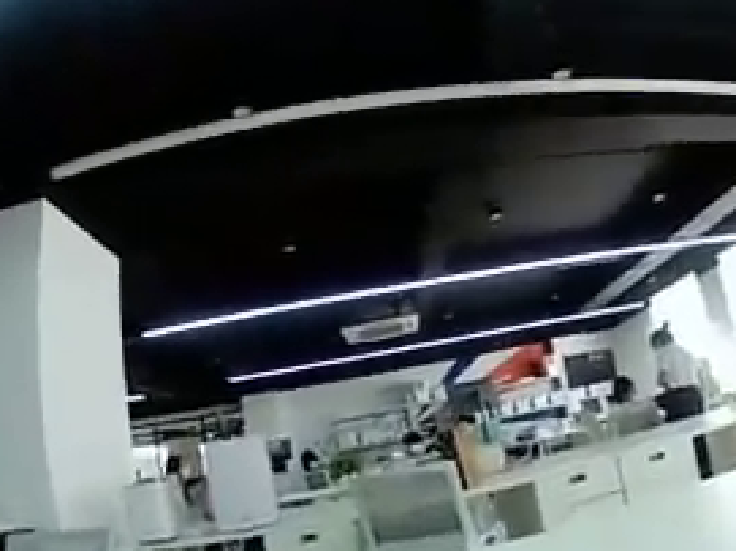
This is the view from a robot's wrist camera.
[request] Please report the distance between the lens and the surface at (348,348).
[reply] 5.475 metres
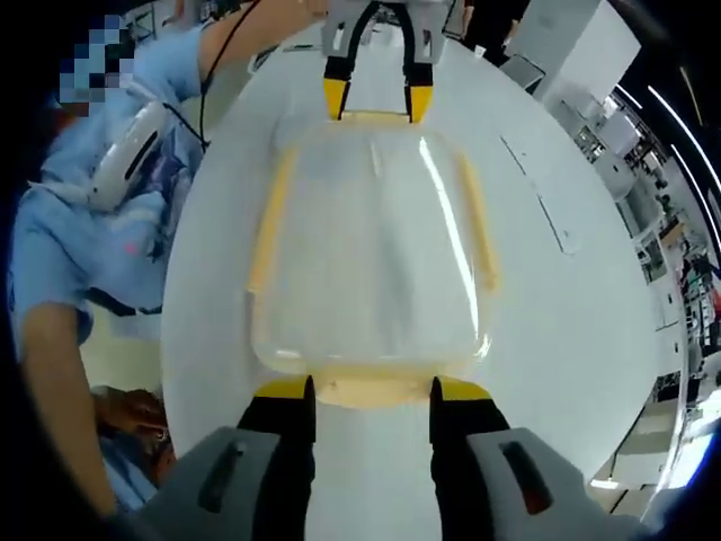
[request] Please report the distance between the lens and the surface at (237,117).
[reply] 0.303 metres
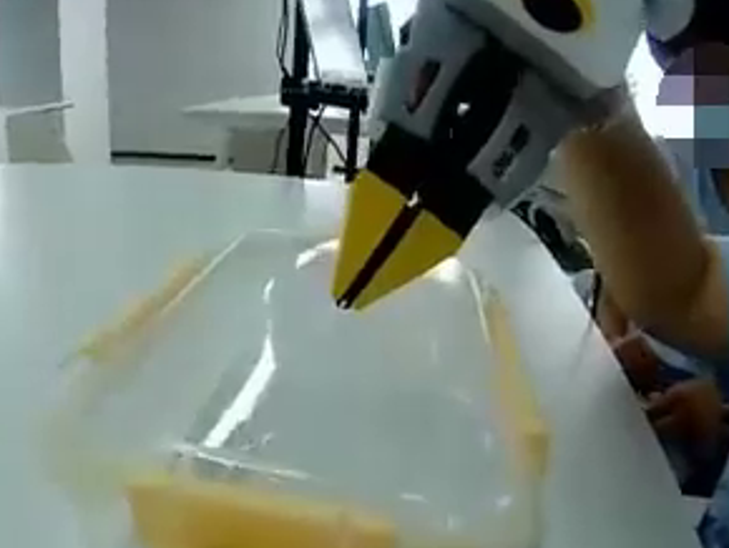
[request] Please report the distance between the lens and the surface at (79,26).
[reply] 3.761 metres
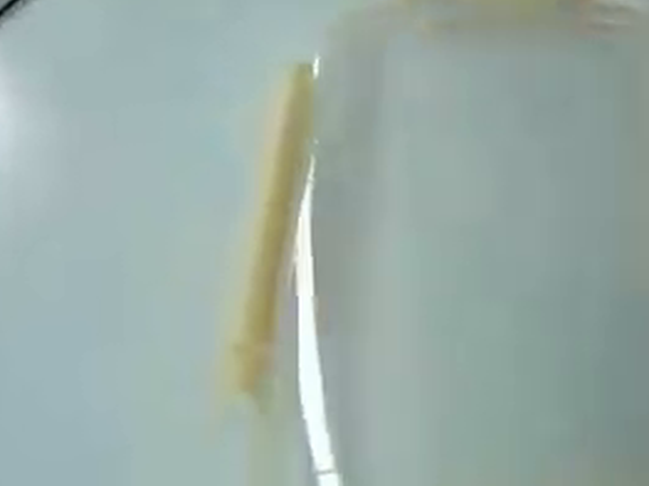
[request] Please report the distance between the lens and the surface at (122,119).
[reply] 0.264 metres
